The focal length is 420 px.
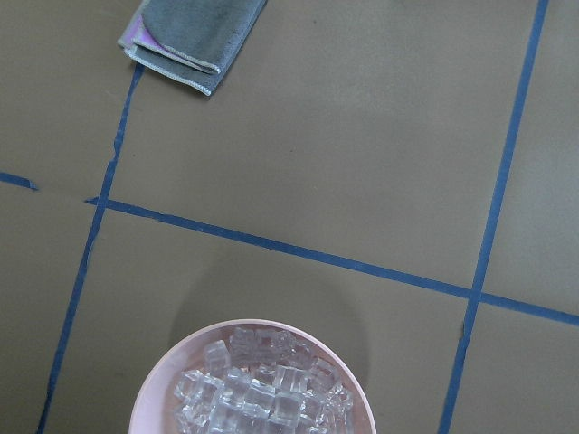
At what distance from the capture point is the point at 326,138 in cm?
44.3

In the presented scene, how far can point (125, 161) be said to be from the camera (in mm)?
455

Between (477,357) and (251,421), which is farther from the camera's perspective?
(477,357)

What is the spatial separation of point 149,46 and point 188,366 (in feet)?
1.088

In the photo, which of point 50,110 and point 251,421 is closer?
point 251,421

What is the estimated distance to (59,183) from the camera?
45.8cm

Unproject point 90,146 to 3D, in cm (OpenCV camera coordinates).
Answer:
(-21.9, -7.5, 45.9)

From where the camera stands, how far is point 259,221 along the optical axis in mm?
442

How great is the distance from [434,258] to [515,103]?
7.14 inches

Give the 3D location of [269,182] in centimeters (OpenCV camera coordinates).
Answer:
(-2.3, -3.6, 44.4)

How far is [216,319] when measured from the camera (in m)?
0.438

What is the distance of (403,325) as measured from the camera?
0.426 m

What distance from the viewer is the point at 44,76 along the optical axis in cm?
46.7

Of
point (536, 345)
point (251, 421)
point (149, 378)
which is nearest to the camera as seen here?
point (149, 378)

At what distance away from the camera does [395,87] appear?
44.2 cm

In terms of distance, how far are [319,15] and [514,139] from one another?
0.797ft

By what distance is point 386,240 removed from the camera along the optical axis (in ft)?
1.419

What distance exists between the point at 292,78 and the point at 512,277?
30.7cm

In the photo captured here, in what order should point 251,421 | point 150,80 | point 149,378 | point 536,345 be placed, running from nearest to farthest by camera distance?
point 149,378, point 251,421, point 536,345, point 150,80

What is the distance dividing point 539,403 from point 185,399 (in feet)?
1.130

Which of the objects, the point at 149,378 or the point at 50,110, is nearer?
the point at 149,378

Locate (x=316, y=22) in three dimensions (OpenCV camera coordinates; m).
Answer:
(0.028, -0.209, 0.452)

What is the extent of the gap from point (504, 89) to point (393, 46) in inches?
4.87
